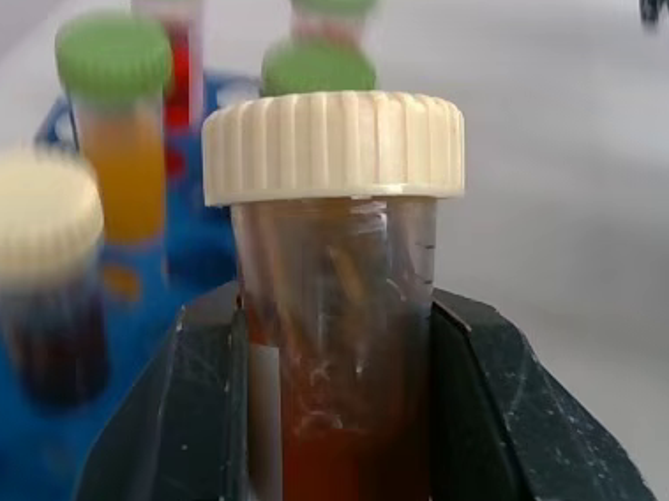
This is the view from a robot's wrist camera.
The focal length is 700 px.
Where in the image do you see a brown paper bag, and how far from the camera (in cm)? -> brown paper bag not visible
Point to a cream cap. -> x=334, y=150
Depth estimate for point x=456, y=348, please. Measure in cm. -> roughly 7.9cm
